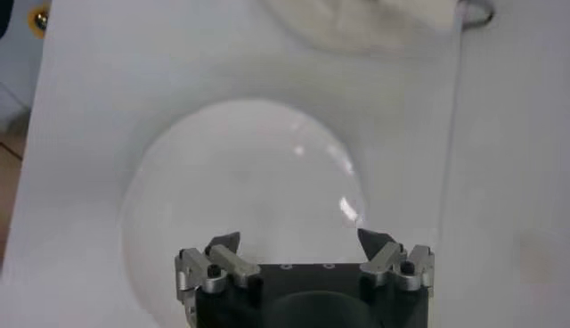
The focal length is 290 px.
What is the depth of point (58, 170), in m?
0.315
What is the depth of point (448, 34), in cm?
50.7
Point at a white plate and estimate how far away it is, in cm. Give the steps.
Location: (246, 171)
Endpoints: (123, 243), (350, 159)
Span in the image = sqrt((350 - 123)^2 + (243 - 159)^2) = 242 px
Real span: about 29.9 cm
Depth = focal length * real span / span in the image = 290 * 29.9 / 242 = 35.8 cm
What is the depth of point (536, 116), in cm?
40.1
